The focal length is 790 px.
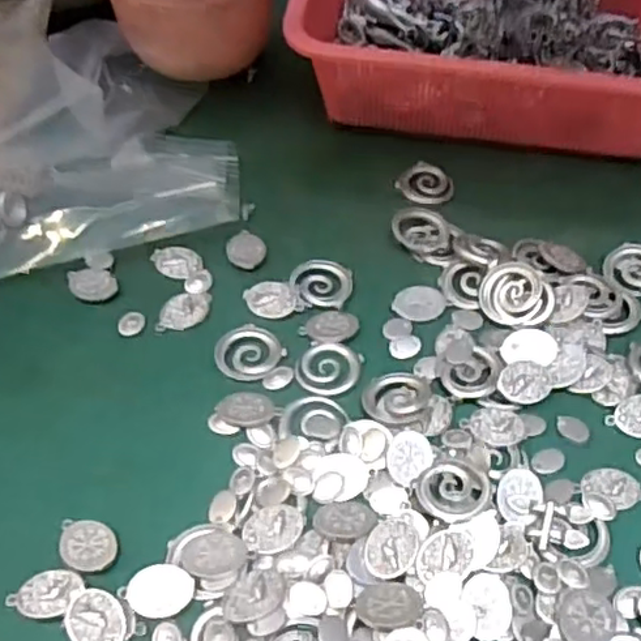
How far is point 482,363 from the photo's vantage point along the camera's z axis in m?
0.46

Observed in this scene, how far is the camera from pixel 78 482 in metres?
0.42

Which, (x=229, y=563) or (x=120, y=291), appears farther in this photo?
(x=120, y=291)

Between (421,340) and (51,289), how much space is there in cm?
23.5

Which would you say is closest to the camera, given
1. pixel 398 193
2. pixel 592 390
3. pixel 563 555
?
pixel 563 555

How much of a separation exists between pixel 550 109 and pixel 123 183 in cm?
30.8

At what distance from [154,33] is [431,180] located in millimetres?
225

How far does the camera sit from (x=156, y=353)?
47.7 cm

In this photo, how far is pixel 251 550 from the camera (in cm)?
38.4

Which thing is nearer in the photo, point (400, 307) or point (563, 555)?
point (563, 555)

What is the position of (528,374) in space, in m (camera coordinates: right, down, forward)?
(0.120, 0.031, 0.449)

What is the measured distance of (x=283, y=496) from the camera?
0.41 meters

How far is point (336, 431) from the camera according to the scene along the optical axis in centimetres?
43.3

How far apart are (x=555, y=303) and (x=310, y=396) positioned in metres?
0.16

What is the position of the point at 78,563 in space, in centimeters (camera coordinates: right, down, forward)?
(-11.9, 12.0, 38.3)

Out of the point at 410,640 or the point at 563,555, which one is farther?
the point at 563,555

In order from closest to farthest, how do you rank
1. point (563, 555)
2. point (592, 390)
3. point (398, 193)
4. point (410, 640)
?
point (410, 640), point (563, 555), point (592, 390), point (398, 193)

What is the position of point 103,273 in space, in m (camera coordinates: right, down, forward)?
(-0.136, -0.028, 0.511)

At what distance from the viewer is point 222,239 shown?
530mm

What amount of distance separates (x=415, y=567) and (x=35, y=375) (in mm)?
252

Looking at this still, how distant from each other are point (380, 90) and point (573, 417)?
27.9 centimetres

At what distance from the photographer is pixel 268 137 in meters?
0.61

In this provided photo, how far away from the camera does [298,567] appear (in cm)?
37.9
